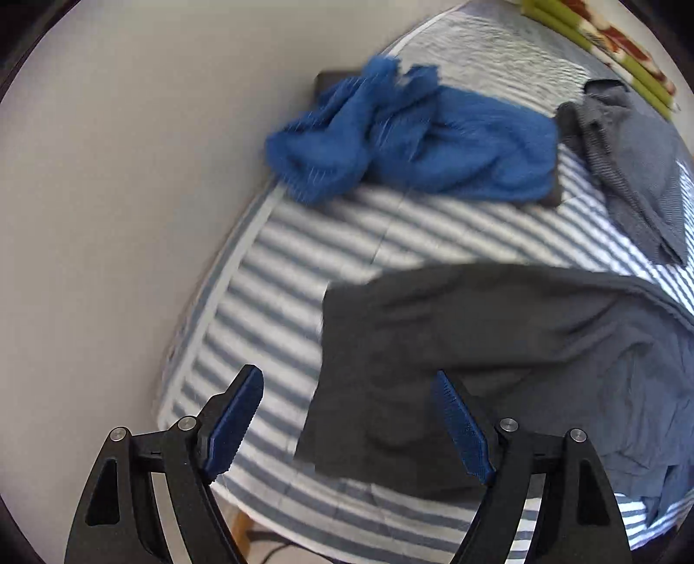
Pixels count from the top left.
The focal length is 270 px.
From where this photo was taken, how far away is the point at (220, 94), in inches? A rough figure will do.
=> 7 inches
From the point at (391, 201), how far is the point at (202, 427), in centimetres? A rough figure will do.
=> 27 centimetres
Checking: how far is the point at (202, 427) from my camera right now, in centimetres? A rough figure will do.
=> 7 centimetres
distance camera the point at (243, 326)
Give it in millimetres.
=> 259 millimetres
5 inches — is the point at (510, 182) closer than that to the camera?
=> No
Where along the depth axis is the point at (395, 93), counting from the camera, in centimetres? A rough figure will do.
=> 22 centimetres
